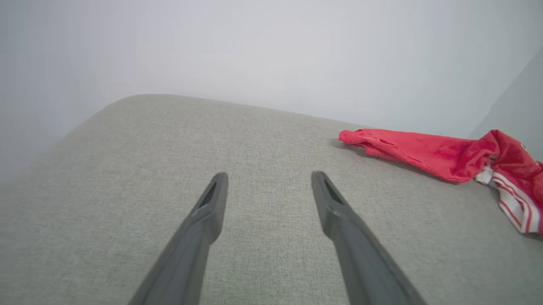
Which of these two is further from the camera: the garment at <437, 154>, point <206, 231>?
The garment at <437, 154> is farther.

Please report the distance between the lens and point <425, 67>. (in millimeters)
Around 558 mm.

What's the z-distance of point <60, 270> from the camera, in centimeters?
That's 15.6 cm.

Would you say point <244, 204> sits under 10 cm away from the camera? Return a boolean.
False

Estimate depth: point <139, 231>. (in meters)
Looks like 0.192 m.

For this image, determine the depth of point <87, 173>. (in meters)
Somewhere near 0.241 m.

